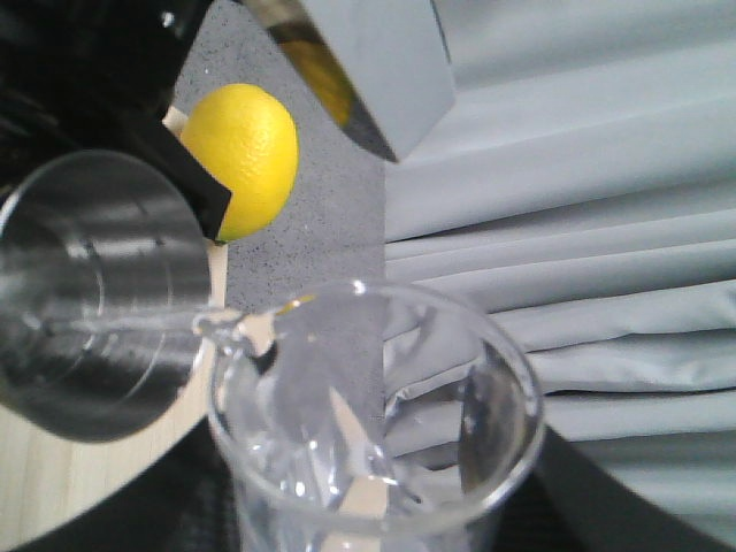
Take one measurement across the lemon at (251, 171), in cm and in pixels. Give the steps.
Real span ≈ 7.3 cm
Edge pixels: (221, 87), (270, 221)
Apparent span = √((270 - 221)² + (221 - 87)²) = 143 px
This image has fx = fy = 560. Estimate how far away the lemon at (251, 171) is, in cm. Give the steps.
Distance = focal length × real span / apparent span = 560 × 7.3 / 143 = 28.6 cm
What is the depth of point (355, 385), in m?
0.12
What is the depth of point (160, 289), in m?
0.11
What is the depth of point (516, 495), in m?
0.09
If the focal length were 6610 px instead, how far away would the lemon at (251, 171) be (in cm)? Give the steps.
Distance = focal length × real span / apparent span = 6610 × 7.3 / 143 = 337.4 cm
